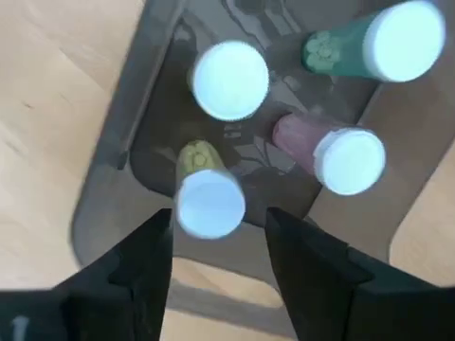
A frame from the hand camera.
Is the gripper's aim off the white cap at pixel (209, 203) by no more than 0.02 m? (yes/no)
Yes
